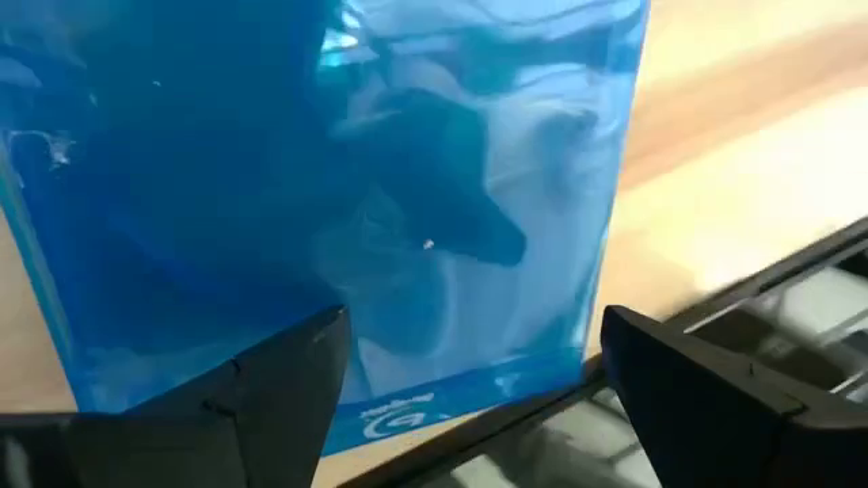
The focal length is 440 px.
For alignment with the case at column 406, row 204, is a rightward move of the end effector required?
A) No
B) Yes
A
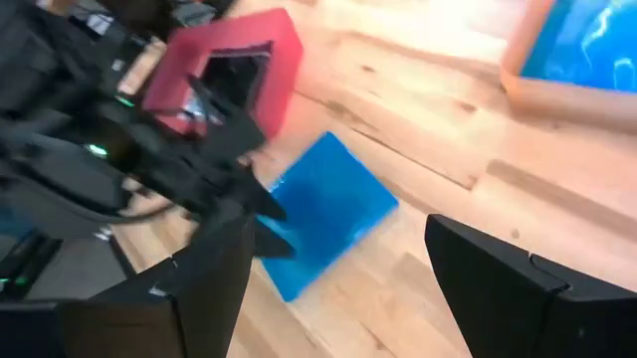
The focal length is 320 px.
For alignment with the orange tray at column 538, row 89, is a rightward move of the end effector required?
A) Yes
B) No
A
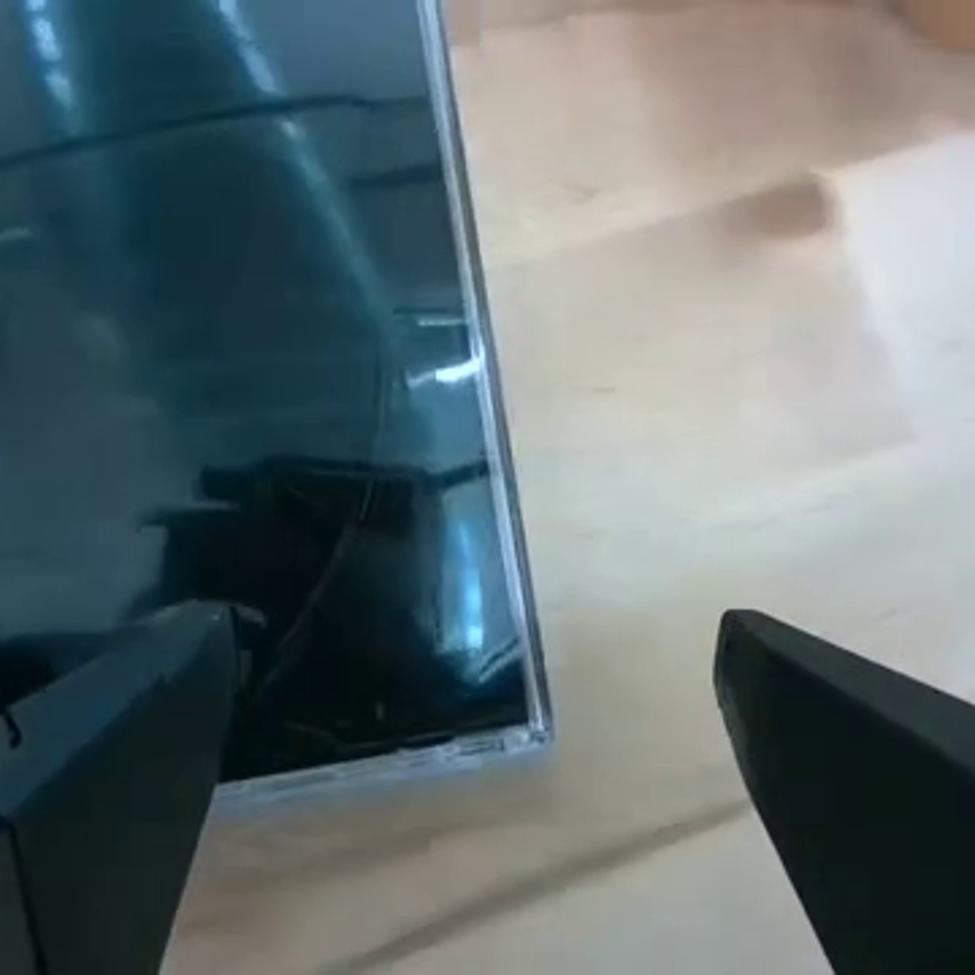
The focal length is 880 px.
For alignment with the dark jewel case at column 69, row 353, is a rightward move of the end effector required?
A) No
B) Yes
A
